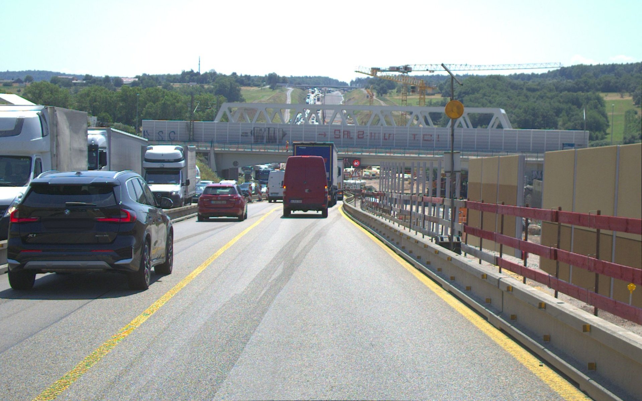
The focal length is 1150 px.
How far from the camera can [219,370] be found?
9.15 m

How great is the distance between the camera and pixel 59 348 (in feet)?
33.4

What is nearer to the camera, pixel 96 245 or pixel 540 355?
pixel 540 355

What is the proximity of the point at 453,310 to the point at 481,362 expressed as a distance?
3.80m

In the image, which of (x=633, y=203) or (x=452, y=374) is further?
(x=633, y=203)

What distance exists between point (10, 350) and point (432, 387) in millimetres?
3939

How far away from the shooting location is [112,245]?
14170 millimetres

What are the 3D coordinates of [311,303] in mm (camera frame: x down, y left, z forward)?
(1314, 95, 14191)

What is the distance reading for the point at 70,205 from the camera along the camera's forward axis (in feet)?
46.5

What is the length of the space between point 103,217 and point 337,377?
614 centimetres

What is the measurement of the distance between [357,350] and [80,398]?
10.2ft

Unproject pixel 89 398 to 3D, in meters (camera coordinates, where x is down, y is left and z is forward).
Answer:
(1.38, 1.58, 7.89)

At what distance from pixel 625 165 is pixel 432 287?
55.9 feet

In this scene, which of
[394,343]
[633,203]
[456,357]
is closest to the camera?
[456,357]

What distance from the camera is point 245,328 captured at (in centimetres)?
1177

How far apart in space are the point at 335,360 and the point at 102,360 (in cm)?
195

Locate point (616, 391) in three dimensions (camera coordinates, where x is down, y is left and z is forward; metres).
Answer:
(1.31, -2.02, 7.77)

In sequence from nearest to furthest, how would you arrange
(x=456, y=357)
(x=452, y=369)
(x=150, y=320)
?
(x=452, y=369), (x=456, y=357), (x=150, y=320)

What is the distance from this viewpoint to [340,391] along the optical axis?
27.0 ft

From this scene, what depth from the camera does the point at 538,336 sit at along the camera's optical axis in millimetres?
10350

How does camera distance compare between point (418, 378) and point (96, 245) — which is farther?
point (96, 245)

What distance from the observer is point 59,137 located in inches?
1065

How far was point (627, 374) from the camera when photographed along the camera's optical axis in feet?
25.0
